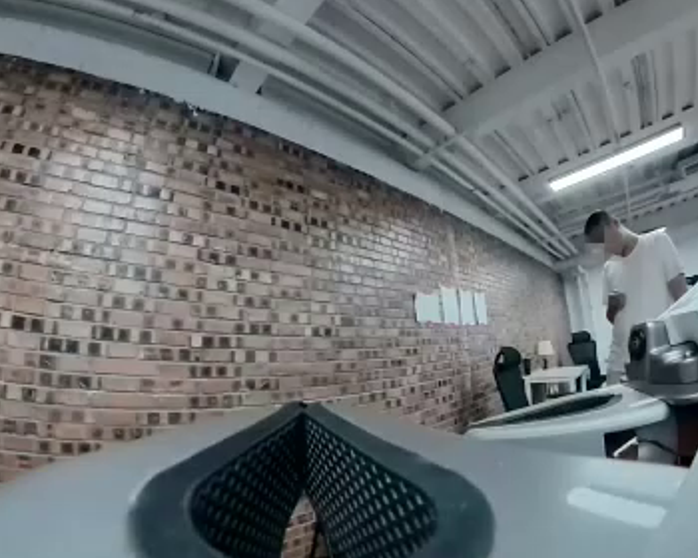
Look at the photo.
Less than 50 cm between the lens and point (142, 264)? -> no
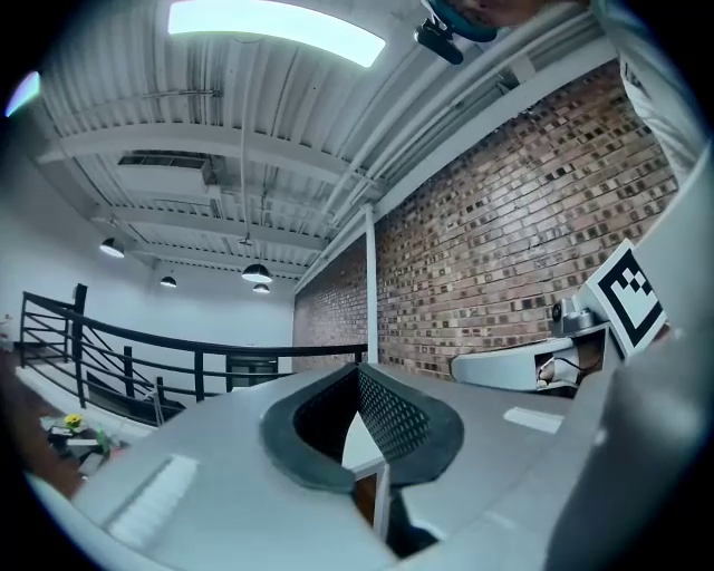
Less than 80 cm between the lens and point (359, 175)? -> no
